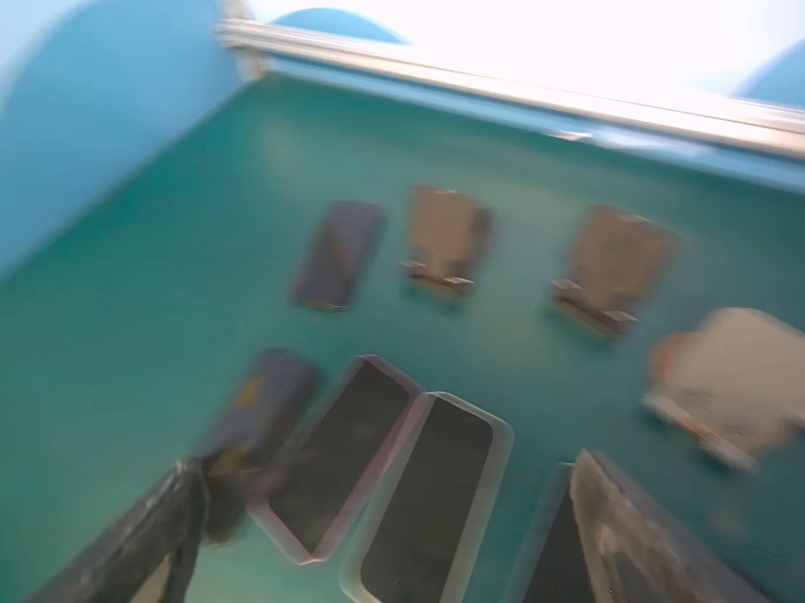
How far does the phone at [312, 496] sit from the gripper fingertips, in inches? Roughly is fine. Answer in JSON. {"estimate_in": 11}
